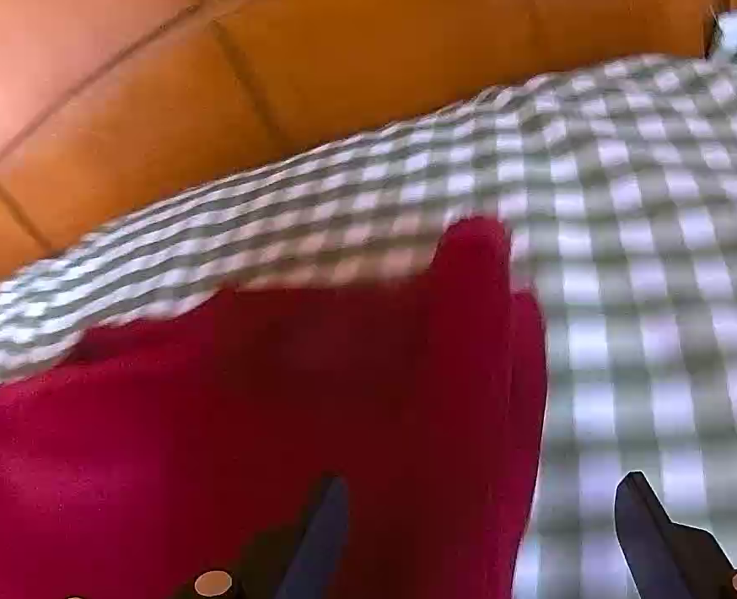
### If I'm looking through this camera, how far away is the spot at pixel 514,596 in centimeters? Roughly is fine.
approx. 14 cm

### in the picture how much farther away the spot at pixel 635,223 is than the spot at pixel 713,596
(in centimeters) Roughly is fine.
approx. 15 cm

### Measure the straight-line distance from the spot at pixel 514,596 to the spot at pixel 144,468. (in centimeters) Roughly is fine.
approx. 18 cm

### What is the true 3D distance from the spot at pixel 641,563 to the spot at pixel 370,496 in centimeters? Roughly is fine.
approx. 11 cm

### How far is the spot at pixel 641,563 from me, looking through this camera in centimeters? Roughly is fine.
approx. 8 cm

### From where this photo was taken, how far away is the spot at pixel 277,7 in centimeters? Roughly is fine.
approx. 35 cm

### Guess how far the spot at pixel 370,496 is from the lens. (in centimeters) Roughly is fine.
approx. 17 cm

